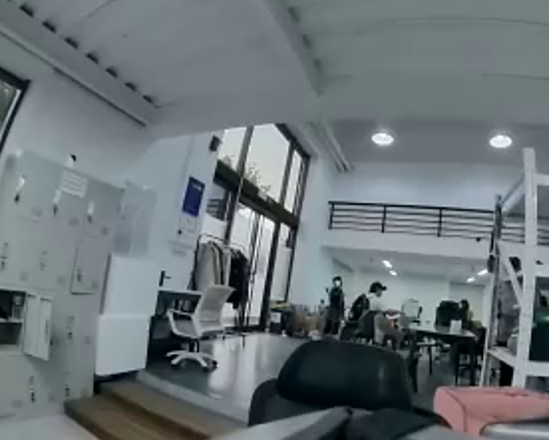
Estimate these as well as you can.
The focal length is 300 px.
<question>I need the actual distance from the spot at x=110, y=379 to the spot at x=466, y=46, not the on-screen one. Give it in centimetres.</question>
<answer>~391.2 cm.</answer>
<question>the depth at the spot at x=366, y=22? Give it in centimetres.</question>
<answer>~174.5 cm.</answer>
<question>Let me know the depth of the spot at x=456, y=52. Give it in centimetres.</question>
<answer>~170.8 cm.</answer>
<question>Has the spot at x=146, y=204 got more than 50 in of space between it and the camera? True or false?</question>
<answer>True.</answer>
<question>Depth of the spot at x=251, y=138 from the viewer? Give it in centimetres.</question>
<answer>~548.0 cm.</answer>
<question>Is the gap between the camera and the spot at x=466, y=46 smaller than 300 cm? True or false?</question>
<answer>True.</answer>
